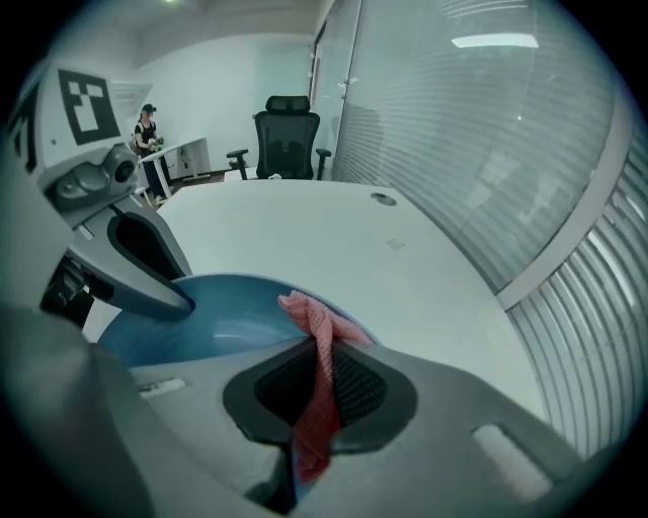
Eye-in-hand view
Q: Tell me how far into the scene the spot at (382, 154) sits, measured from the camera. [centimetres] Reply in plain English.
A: Looking through the camera, the spot at (382, 154) is about 49.4 cm away.
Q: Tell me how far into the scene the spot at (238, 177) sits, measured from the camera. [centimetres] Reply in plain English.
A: Looking through the camera, the spot at (238, 177) is about 120.1 cm away.
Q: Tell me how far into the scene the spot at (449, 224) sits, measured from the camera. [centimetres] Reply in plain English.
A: Looking through the camera, the spot at (449, 224) is about 29.0 cm away.
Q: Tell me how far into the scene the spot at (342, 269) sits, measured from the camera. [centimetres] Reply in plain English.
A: Looking through the camera, the spot at (342, 269) is about 17.6 cm away.
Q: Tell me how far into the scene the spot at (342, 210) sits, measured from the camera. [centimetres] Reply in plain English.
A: Looking through the camera, the spot at (342, 210) is about 27.4 cm away.
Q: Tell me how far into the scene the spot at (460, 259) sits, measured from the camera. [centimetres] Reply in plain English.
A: Looking through the camera, the spot at (460, 259) is about 22.2 cm away.
